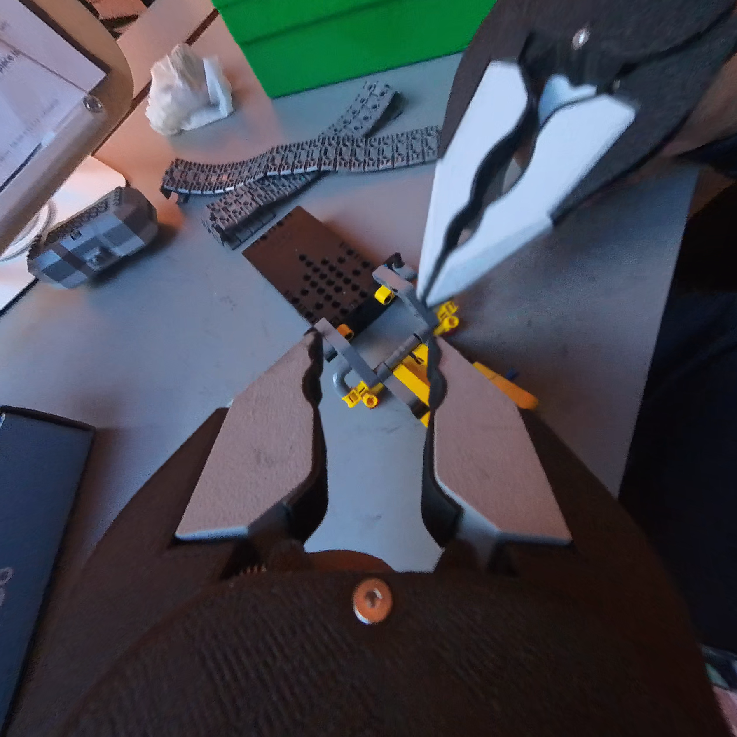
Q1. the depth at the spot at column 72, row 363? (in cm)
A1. 28.2 cm

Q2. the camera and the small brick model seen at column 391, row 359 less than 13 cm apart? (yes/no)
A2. no

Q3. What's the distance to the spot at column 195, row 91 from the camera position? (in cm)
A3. 35.3 cm

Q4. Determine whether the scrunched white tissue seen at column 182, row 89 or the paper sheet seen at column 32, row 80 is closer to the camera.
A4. the paper sheet

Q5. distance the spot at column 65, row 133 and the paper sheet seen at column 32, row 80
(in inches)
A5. 1.7 in

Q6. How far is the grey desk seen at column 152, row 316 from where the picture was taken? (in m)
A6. 0.280 m

